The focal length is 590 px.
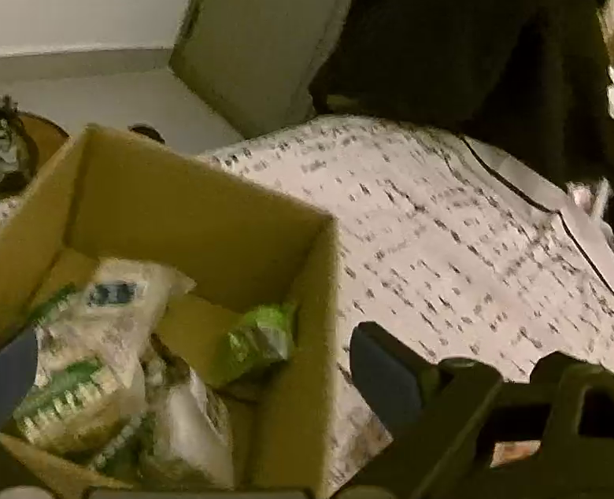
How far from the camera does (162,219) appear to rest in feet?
1.076

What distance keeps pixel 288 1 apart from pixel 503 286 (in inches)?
41.87

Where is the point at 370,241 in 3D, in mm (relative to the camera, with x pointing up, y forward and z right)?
(6, 490, 53)

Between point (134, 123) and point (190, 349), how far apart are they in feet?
3.692

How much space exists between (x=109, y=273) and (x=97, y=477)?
170 mm

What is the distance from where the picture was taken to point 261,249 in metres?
0.335

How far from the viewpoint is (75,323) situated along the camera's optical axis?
23.0 cm

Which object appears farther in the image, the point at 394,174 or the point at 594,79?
the point at 594,79

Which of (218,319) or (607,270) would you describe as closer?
(218,319)

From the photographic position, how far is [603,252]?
62.3cm

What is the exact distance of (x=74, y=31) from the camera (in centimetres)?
130.4

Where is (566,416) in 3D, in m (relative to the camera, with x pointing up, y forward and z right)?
(-0.026, 0.081, 0.040)

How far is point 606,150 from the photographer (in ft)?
2.304

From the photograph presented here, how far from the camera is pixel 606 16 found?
61.4cm

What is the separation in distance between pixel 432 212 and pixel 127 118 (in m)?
1.005

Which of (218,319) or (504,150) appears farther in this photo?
(504,150)

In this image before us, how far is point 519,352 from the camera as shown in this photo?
1.500 feet

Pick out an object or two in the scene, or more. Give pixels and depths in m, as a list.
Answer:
- cardboard box (266, 241): 0.332 m
